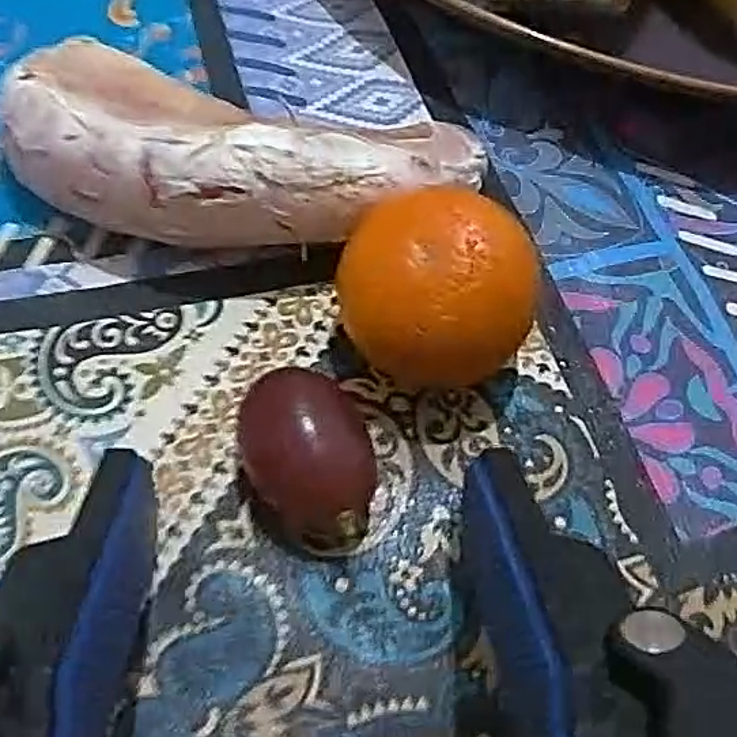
**Question:** If this picture were rotated 180 degrees, would the orange at pixel (434, 282) end up to the left or right of the small dark red fruit at pixel (298, 429)?
A. left
B. right
**Answer:** A

**Question:** Reading the photo as a north-up map, which of the orange at pixel (434, 282) or the small dark red fruit at pixel (298, 429) would you reach first when walking in from its northern edge?
A. the small dark red fruit
B. the orange
**Answer:** B

**Question:** For someone facing the lens head-on, which arm, right or left, would have to reach across their body to touch the dark round plate at pixel (668, 42)?
A. left
B. right
**Answer:** B

**Question:** To reach the orange at pixel (434, 282) starting at the small dark red fruit at pixel (298, 429), which would be the wrong way to move in the image, right or left?
A. left
B. right
**Answer:** A

